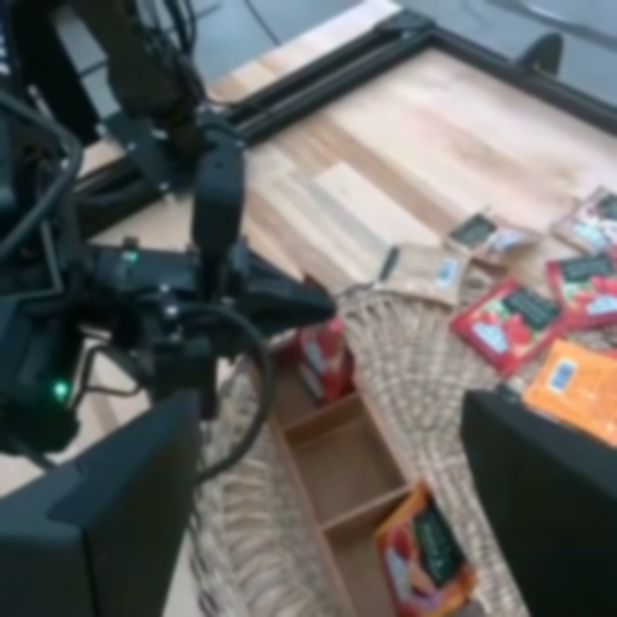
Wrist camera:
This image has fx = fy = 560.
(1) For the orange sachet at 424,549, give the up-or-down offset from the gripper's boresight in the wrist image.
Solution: down 190 millimeters
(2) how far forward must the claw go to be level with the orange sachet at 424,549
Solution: 160 millimeters
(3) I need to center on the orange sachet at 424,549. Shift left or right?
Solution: right
